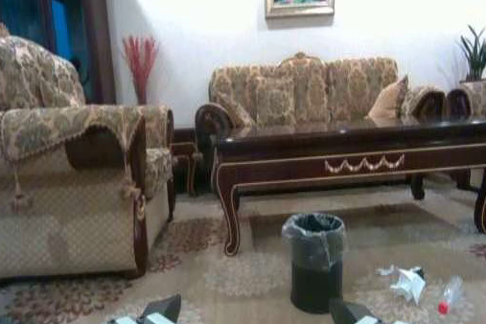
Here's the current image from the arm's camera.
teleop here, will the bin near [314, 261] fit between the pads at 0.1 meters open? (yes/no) No.
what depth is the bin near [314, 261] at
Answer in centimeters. The camera is 119.8 centimeters from the bin near [314, 261].
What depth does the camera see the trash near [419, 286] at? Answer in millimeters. Roughly 1252 millimeters.
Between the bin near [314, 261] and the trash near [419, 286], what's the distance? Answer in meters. Around 0.449 meters, point to point.
